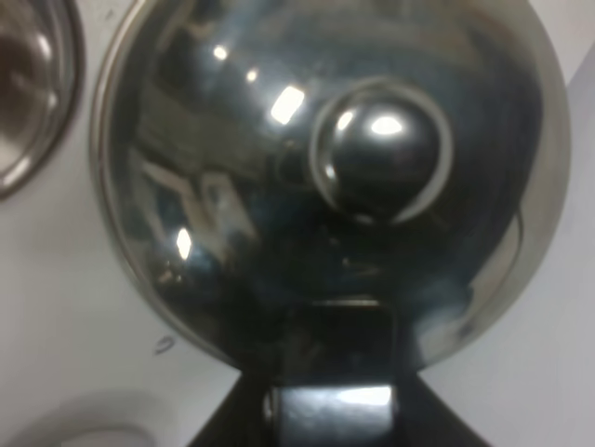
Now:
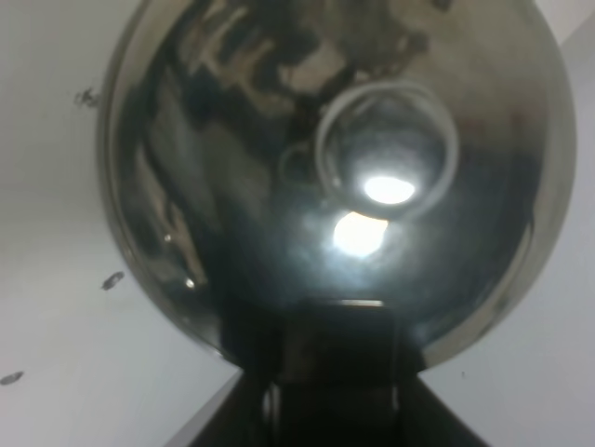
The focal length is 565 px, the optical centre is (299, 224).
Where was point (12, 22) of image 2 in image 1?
out of view
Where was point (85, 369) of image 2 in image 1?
out of view
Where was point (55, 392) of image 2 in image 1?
out of view
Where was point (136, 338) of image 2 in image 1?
out of view
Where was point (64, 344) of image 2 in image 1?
out of view
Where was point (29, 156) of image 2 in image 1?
out of view
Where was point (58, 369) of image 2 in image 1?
out of view
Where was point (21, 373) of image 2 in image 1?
out of view
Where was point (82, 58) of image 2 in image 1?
out of view
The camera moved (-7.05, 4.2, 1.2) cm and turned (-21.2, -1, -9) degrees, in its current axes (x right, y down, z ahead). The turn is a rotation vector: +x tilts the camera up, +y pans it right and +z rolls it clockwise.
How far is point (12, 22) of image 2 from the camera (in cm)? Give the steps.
Match in image 1: out of view, so can't triangulate
Depth by eye: about 17.4 cm
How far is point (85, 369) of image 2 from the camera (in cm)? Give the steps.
Match in image 1: out of view, so can't triangulate
Depth by eye: about 35.3 cm
